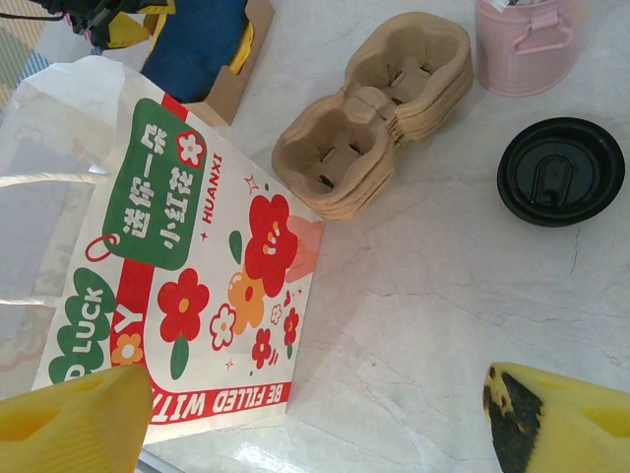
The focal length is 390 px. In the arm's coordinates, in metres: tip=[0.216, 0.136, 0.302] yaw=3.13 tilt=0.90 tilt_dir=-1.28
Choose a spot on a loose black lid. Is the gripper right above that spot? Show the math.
Loose black lid: pixel (559, 170)
Spot straight below the gripper: (433, 389)
Offset right in the picture ≈ 0.131 m
Offset up in the picture ≈ 0.174 m
Picture right, in the arm's axes = (cos(yaw), sin(yaw)) = (cos(3.13), sin(3.13)) = (-1.000, 0.012)
Picture up, in the arm's axes = (-sin(yaw), cos(yaw)) = (-0.012, -1.000)
Move = offset right × picture right + offset up × picture up = 0.131 × (-1.000, 0.012) + 0.174 × (-0.012, -1.000) = (-0.133, -0.172) m
Goal = tip + move = (0.216, 0.136) + (-0.133, -0.172) = (0.083, -0.036) m
Distance to move = √((-0.133)² + (-0.172)²) = 0.217 m
Lined up (within 0.02 m)? 0.217 ≥ 0.02, so no
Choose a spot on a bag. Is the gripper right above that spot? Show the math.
Bag: pixel (167, 247)
Spot straight below the gripper: (433, 389)
Offset right in the picture ≈ -0.124 m
Offset up in the picture ≈ 0.080 m
Picture right, in the arm's axes = (cos(yaw), sin(yaw)) = (cos(3.13), sin(3.13)) = (-1.000, 0.012)
Picture up, in the arm's axes = (-sin(yaw), cos(yaw)) = (-0.012, -1.000)
Move = offset right × picture right + offset up × picture up = -0.124 × (-1.000, 0.012) + 0.080 × (-0.012, -1.000) = (0.123, -0.081) m
Goal = tip + move = (0.216, 0.136) + (0.123, -0.081) = (0.339, 0.055) m
Distance to move = √(0.123² + (-0.081)²) = 0.147 m
Lined up (within 0.02 m)? 0.147 ≥ 0.02, so no
